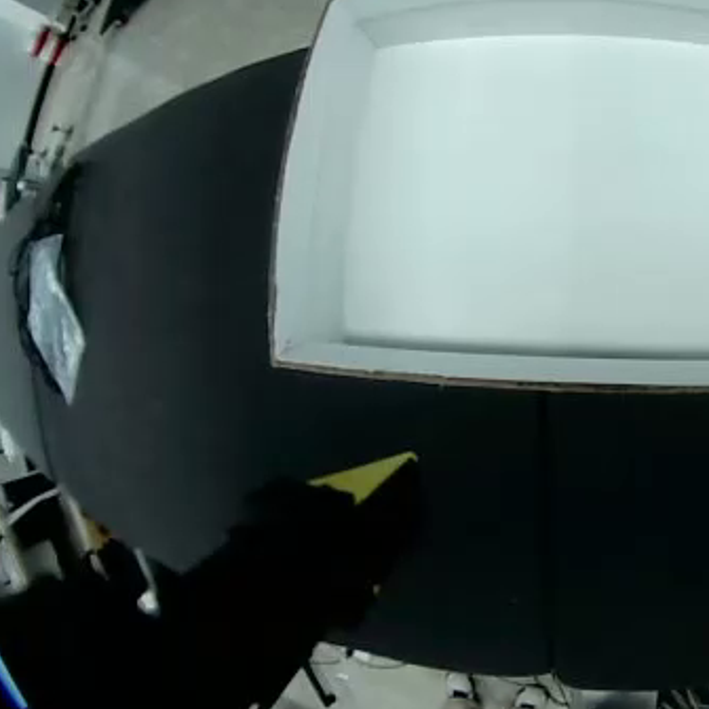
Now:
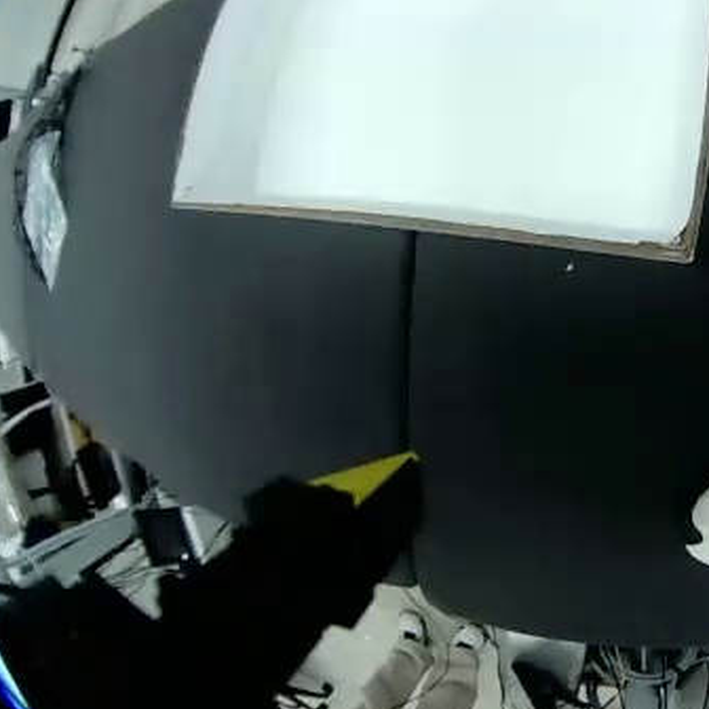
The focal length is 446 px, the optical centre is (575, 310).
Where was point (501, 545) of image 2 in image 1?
[639, 622]
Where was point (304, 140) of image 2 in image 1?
[401, 273]
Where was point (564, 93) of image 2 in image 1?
[675, 224]
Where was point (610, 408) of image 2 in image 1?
out of view
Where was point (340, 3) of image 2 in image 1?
[413, 116]
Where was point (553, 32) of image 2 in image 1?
[655, 160]
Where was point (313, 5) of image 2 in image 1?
[377, 116]
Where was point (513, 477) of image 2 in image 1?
[652, 565]
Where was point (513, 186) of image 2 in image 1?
[640, 317]
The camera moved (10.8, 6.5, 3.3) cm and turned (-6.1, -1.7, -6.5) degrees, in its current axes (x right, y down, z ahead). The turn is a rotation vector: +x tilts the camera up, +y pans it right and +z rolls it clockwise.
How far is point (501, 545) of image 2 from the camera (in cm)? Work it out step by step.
Match in image 1: (639, 622)
Lens distortion: too large to triangulate
Estimated depth ≈ 35.4 cm
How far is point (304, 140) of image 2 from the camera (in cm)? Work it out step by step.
Match in image 1: (401, 273)
Lens distortion: too large to triangulate
Estimated depth ≈ 31.6 cm
